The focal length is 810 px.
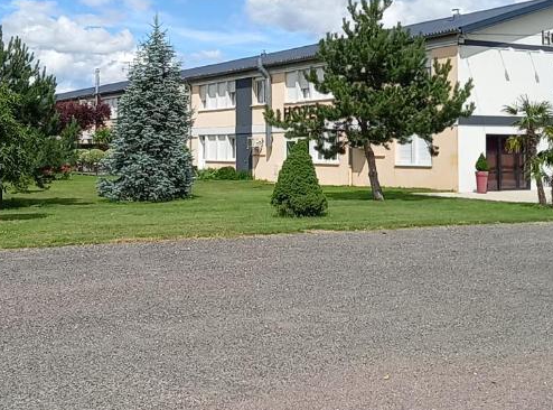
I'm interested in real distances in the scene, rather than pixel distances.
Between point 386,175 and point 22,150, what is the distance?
753 inches

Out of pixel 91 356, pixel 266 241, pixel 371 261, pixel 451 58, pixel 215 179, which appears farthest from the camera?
pixel 215 179

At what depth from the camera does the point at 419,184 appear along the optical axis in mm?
33246

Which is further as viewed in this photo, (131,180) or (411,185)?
(411,185)

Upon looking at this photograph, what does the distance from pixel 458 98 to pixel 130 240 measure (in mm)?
14560

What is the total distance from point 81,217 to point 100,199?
893cm

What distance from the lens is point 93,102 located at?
5708 centimetres

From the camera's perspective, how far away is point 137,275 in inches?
397

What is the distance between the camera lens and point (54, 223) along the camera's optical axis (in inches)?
684

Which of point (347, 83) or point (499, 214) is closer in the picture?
point (499, 214)

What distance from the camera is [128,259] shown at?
11.5 meters

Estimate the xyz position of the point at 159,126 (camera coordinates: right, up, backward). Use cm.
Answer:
(-408, 275, -2797)

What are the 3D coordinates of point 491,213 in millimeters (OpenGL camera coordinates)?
(5250, -176, -20407)

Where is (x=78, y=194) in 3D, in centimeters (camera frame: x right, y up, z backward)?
(-780, 41, -3163)

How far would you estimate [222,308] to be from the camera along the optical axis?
8.07m

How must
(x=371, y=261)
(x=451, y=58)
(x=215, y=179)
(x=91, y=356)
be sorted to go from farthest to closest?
(x=215, y=179), (x=451, y=58), (x=371, y=261), (x=91, y=356)

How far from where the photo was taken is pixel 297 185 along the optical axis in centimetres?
1868

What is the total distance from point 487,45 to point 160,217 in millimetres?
18593

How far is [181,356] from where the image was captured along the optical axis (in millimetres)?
6239

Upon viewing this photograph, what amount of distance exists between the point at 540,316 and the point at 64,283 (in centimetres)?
512

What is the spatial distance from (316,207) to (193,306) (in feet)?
35.4

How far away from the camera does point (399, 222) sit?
1727 cm

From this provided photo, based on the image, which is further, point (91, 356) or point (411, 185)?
point (411, 185)
